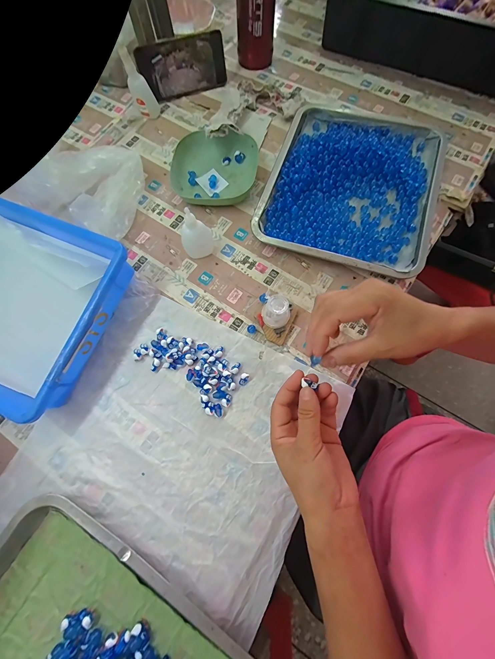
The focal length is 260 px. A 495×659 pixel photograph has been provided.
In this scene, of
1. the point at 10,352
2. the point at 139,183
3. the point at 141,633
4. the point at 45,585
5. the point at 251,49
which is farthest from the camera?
the point at 251,49

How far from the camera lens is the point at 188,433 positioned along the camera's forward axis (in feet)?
1.11

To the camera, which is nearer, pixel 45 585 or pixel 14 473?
pixel 45 585

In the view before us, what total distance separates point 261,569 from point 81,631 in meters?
0.20

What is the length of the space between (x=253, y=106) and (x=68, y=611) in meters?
0.80

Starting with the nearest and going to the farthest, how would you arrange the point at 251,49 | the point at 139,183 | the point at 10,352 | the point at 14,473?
the point at 14,473, the point at 10,352, the point at 139,183, the point at 251,49

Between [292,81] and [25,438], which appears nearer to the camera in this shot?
[25,438]

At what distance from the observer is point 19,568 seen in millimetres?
299

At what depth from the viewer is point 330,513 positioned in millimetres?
226

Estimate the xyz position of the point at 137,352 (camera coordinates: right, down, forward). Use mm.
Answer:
(-155, 33, 367)

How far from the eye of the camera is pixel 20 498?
0.32 metres

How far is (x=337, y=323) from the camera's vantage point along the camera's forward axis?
0.23m

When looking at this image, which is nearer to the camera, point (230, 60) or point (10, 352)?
point (10, 352)

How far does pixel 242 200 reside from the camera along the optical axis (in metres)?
0.44

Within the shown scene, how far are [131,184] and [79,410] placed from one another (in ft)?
1.17

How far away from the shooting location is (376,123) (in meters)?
0.46

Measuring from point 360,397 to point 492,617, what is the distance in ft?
0.96

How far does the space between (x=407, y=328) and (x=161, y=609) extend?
1.260ft

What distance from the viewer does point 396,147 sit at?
1.447 feet

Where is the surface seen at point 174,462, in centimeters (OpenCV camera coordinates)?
(-9.3, 17.0, 33.0)

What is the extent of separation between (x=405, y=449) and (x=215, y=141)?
57.9cm

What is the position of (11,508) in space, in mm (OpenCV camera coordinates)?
(-291, 220, 318)

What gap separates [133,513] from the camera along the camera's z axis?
315mm
